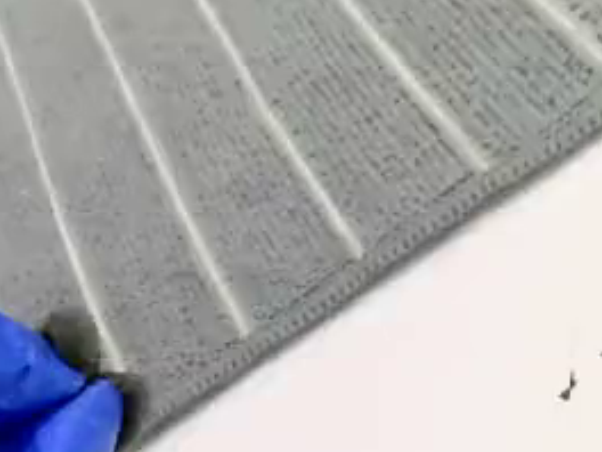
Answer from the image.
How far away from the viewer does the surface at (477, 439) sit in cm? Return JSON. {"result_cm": 16.6}
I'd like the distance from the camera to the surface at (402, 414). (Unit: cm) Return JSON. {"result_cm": 17.4}
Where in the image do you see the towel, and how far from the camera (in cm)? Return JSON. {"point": [318, 10], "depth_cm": 23.5}
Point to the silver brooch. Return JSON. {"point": null}
